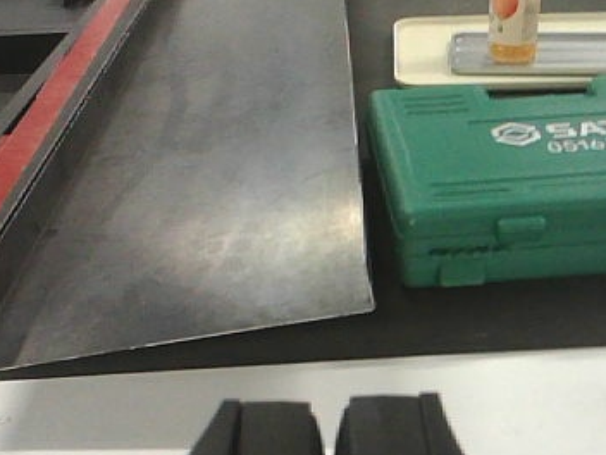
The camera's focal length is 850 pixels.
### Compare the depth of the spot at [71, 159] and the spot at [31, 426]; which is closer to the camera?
The spot at [31, 426].

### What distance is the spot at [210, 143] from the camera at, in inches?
34.9 in.

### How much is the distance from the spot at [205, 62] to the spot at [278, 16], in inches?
7.7 in.

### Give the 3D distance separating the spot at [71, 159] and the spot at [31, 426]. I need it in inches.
13.0 in.

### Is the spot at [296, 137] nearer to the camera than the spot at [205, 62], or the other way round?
The spot at [296, 137].

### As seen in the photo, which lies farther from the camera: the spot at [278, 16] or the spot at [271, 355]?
The spot at [278, 16].

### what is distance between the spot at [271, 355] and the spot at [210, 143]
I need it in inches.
11.4 in.

